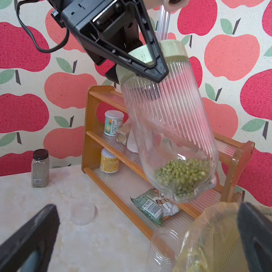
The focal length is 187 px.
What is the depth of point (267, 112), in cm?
51.1
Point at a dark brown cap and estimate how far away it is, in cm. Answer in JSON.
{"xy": [41, 154], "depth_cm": 58.5}
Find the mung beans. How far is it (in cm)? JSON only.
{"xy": [183, 175], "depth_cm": 16.8}
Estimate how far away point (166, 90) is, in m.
0.163
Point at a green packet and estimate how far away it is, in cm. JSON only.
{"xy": [152, 205], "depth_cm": 55.8}
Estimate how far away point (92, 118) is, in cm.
65.3
